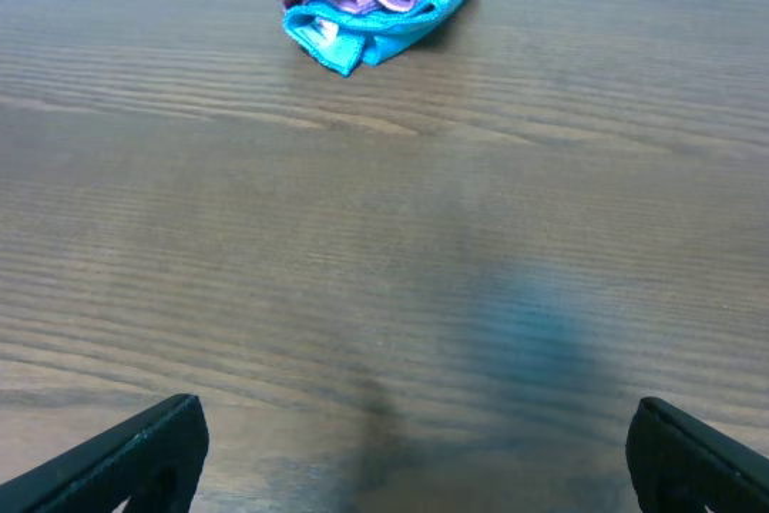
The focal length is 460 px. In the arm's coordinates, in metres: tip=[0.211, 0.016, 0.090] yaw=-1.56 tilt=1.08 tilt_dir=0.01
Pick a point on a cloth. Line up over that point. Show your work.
Cloth: at (342, 37)
Where the gripper would land: (409, 499)
Error right in the image ≈ -0.051 m
Error up in the image ≈ 0.289 m
Image right, in the arm's axes = (cos(yaw), sin(yaw)) = (cos(-1.56), sin(-1.56)) = (0.011, -1.000)
Image up, in the arm's axes = (-sin(yaw), cos(yaw)) = (1.000, 0.011)
Move = error right × image right + error up × image up = -0.051 × (0.011, -1.000) + 0.289 × (1.000, 0.011) = (0.288, 0.054) m
Target = tip + move = (0.211, 0.016) + (0.288, 0.054) = (0.499, 0.070) m
Distance to move = √(0.288² + 0.054²) = 0.293 m
Lined up to begin with (within 0.02 m)? 0.293 ≥ 0.02, so no
